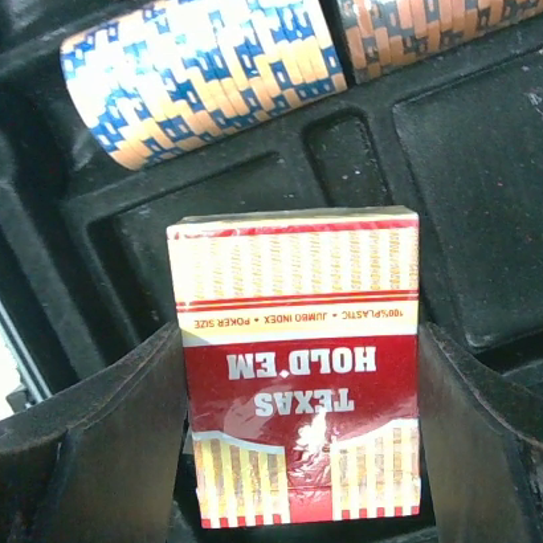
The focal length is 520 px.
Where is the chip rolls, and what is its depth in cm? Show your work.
Position in the image: (205, 65)
Endpoints: (78, 109), (321, 12)
Apparent span = √((321 − 78)² + (109 − 12)²) = 262 px
Actual span ≈ 6.6 cm
Distance from the camera = focal length × actual span ÷ apparent span = 520 × 6.6 ÷ 262 = 13.1 cm
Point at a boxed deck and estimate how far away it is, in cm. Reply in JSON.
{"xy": [297, 290], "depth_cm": 13.7}
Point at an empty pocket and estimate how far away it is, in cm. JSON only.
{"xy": [497, 197], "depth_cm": 17.4}
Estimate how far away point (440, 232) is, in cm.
17.7
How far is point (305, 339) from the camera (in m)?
0.140
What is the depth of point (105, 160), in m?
0.167
